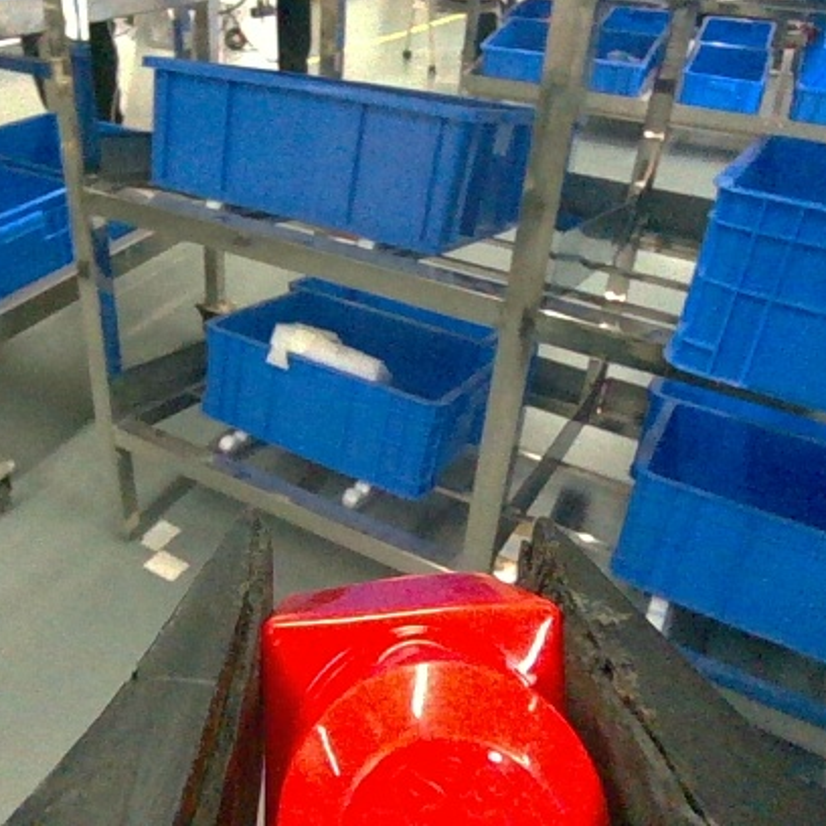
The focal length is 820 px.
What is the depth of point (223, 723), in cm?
7.1
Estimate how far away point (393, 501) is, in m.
1.352
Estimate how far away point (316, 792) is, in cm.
6.1
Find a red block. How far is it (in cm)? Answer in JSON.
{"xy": [424, 705], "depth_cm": 6.9}
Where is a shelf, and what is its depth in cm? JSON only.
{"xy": [533, 260], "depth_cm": 83.6}
